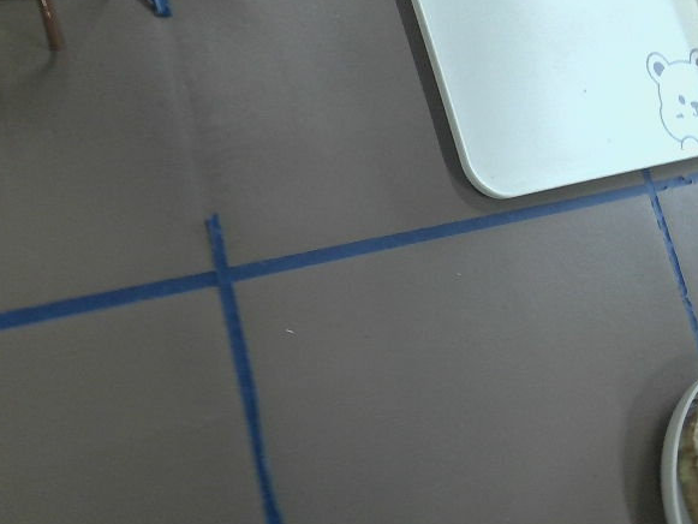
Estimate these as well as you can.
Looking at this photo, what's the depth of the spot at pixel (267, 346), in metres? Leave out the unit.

0.342

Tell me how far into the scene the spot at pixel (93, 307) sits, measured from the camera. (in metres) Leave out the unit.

0.307

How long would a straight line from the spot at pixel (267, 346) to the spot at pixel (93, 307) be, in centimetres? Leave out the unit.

10.2

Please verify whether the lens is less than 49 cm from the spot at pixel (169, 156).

Yes

